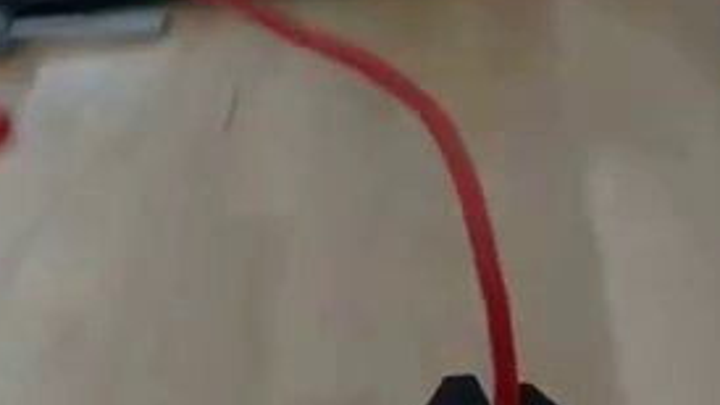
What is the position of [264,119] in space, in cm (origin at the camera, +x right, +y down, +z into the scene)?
(-4.7, -4.1, 44.2)

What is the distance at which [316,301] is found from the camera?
347mm

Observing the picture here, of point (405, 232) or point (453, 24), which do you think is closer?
point (405, 232)

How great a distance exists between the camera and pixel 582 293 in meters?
0.319

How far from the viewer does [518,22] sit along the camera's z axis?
452 millimetres

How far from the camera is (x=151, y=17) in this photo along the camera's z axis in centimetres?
52.9

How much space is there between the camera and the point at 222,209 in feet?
1.311

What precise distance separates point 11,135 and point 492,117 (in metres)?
0.264

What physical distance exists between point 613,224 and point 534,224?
1.26 inches

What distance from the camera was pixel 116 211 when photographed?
1.368 ft

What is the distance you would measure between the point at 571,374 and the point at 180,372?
0.152 metres

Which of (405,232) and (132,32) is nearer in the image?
(405,232)

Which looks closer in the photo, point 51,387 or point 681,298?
point 681,298

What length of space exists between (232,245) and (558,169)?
147mm

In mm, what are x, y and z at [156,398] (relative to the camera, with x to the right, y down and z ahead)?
(-78, 76, 331)

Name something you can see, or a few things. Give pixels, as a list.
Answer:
- thin red wire [476, 216]

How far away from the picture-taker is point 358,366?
319 millimetres

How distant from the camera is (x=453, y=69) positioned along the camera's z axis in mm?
435
